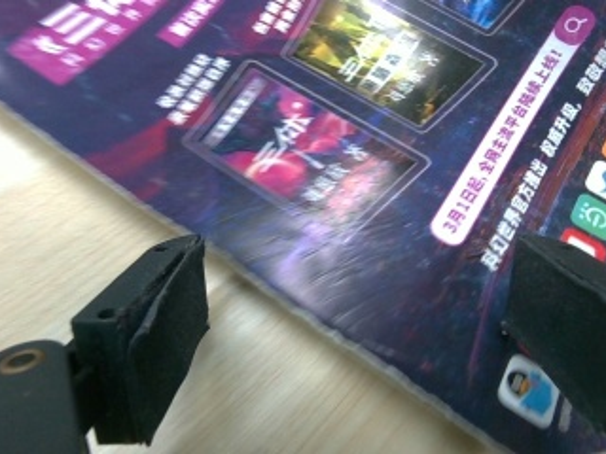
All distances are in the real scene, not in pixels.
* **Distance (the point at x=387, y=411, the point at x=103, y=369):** 67mm.
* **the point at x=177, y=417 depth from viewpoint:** 98mm.
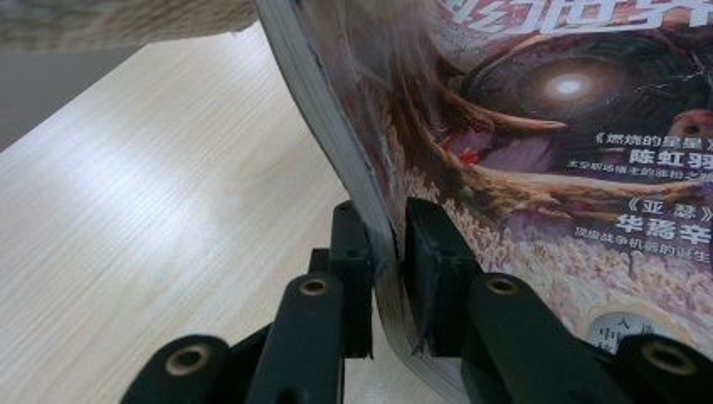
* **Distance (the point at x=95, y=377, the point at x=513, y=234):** 204mm.
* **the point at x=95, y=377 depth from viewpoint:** 176mm.
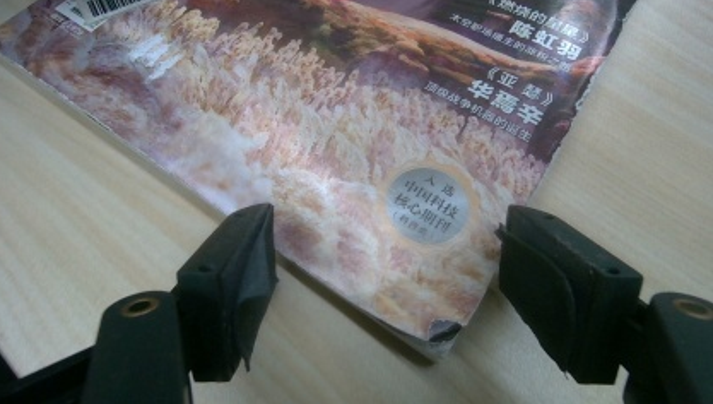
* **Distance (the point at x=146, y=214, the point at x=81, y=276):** 24mm.
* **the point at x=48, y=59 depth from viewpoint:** 135mm.
